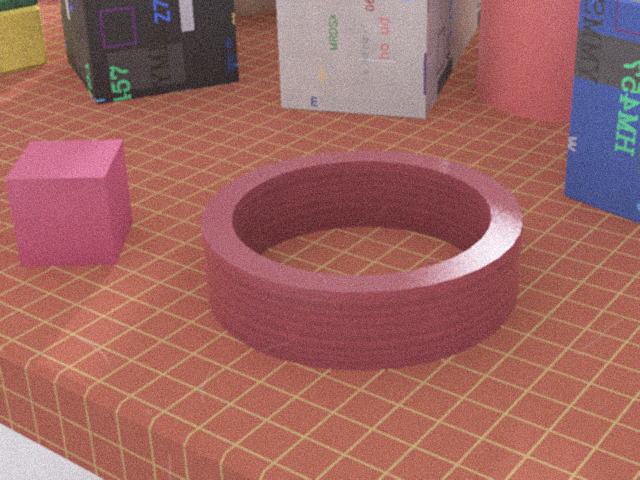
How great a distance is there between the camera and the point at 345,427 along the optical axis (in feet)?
0.860

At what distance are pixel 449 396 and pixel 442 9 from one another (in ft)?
0.756

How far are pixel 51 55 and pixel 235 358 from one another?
301 mm

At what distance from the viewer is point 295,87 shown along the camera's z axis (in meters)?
0.455

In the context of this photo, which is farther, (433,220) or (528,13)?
(528,13)

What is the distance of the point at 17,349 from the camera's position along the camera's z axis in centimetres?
29.8

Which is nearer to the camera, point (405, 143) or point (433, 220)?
point (433, 220)

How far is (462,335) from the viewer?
0.288m

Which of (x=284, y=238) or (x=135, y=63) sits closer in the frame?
(x=284, y=238)

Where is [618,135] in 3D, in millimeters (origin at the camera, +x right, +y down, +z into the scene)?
(97, -34, 349)

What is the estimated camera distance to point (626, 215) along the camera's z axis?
0.357m

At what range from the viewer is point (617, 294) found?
1.033 ft

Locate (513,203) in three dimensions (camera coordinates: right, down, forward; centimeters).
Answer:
(5.7, -1.1, 31.6)

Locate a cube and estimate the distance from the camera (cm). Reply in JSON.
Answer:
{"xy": [70, 203], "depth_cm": 33.0}

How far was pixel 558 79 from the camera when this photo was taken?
43.0 centimetres

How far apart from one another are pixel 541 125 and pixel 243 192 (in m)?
0.159

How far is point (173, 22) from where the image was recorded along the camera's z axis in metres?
0.470
